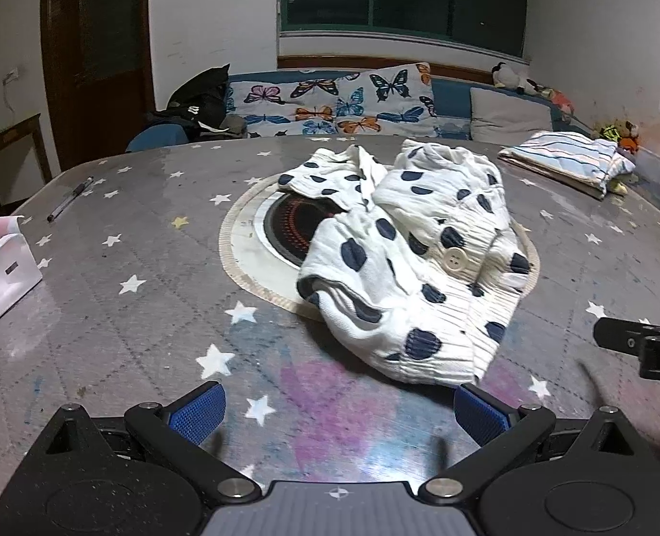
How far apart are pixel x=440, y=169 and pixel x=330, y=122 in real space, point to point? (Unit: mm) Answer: 1637
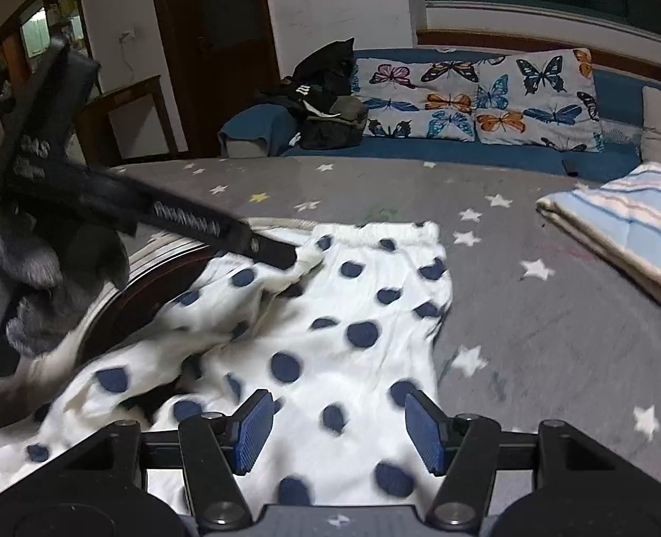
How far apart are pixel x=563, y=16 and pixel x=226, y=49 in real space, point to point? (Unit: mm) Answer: 2085
